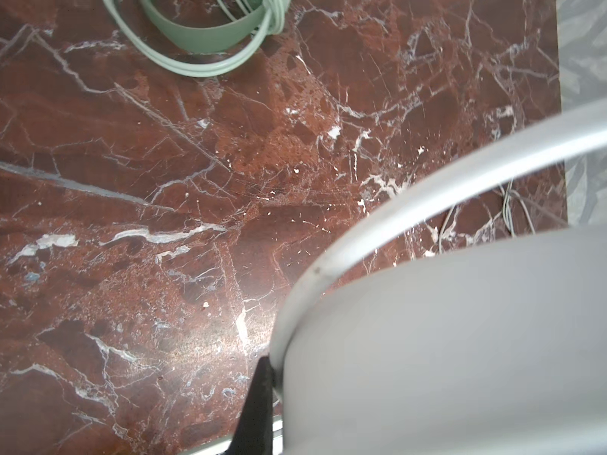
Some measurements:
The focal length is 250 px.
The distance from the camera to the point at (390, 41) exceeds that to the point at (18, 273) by 18.1 cm.
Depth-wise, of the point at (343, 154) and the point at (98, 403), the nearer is the point at (98, 403).
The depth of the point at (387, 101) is 39.5 cm.
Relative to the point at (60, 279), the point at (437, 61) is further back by 20.8 cm.
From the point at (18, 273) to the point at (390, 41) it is 53.0 cm.
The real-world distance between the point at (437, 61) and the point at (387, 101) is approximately 12.9 cm.
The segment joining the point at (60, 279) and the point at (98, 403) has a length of 12.4 cm.
